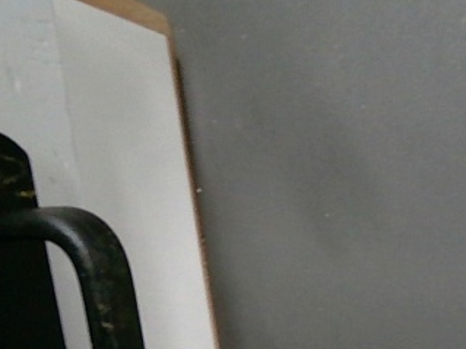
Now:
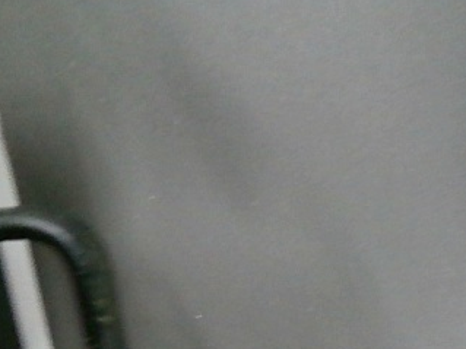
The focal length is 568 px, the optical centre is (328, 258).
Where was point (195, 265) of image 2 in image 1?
out of view
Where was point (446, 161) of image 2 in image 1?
out of view
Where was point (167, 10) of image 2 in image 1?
out of view
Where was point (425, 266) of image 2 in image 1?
out of view
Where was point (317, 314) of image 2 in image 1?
out of view
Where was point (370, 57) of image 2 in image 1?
out of view
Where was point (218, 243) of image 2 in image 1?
out of view
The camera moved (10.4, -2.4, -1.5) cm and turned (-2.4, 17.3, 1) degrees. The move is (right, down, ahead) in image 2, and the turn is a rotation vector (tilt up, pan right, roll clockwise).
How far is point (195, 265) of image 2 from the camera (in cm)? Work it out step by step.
Same point in image 1: out of view, so can't triangulate
Estimated depth: about 29.3 cm
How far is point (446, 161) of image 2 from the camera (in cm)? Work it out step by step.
Same point in image 1: out of view, so can't triangulate
Estimated depth: about 28.9 cm
